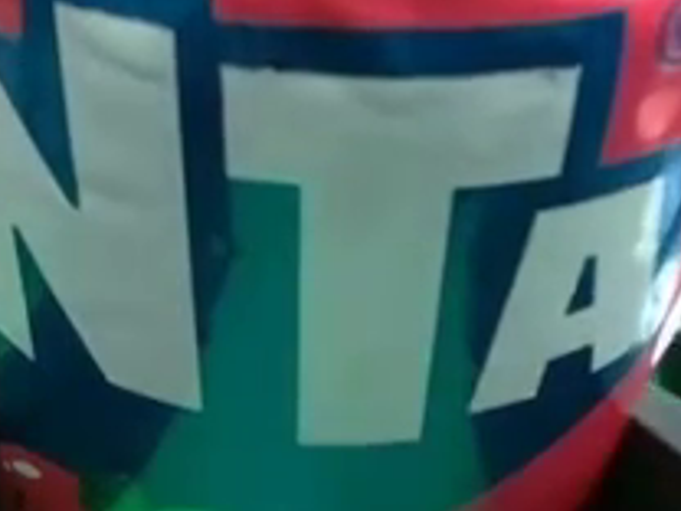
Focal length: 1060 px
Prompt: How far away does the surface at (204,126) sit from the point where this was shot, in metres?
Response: About 0.057 m from the camera.

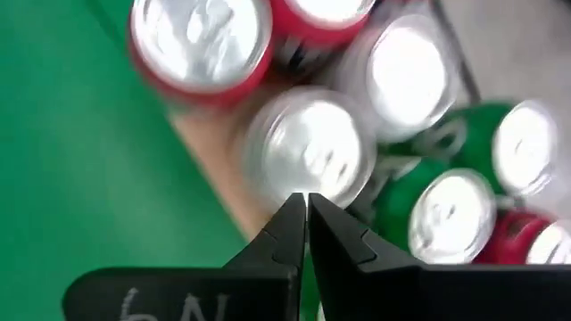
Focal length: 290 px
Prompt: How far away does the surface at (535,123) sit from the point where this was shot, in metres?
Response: About 0.173 m from the camera.

